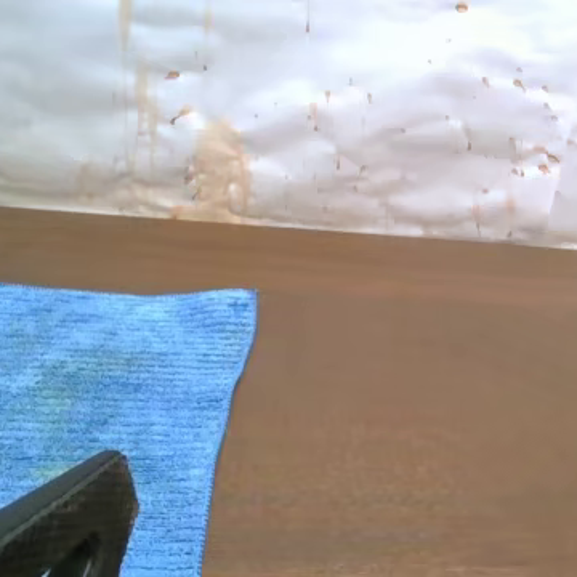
(1) from the fingertips, is the cloth @ [18, 377] under 0.1 meters away
Return a boolean.
Solution: false
